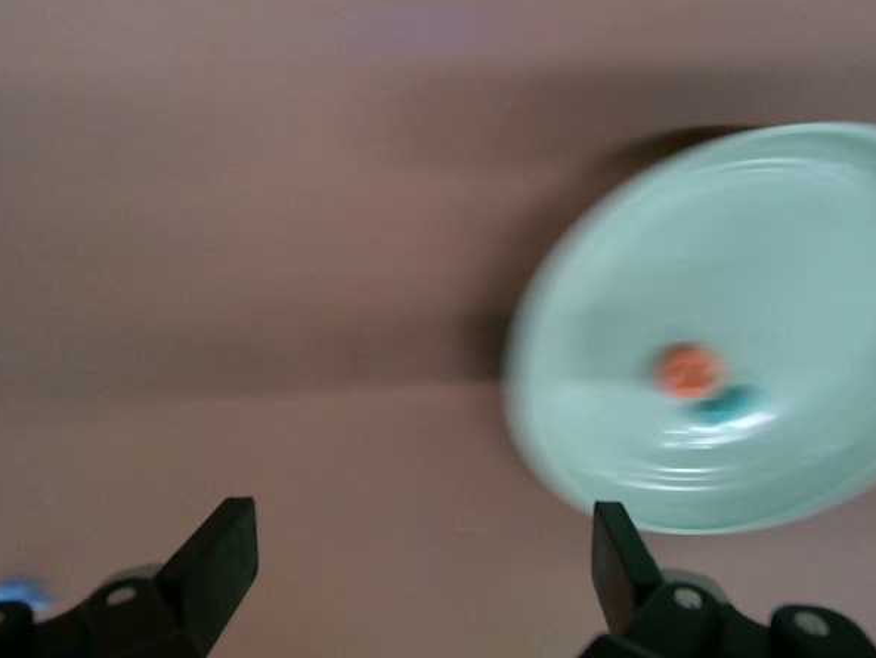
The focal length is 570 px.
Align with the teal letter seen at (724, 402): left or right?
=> right
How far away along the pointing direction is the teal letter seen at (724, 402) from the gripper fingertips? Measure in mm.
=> 106
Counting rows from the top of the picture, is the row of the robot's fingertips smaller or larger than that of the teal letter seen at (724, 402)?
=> larger
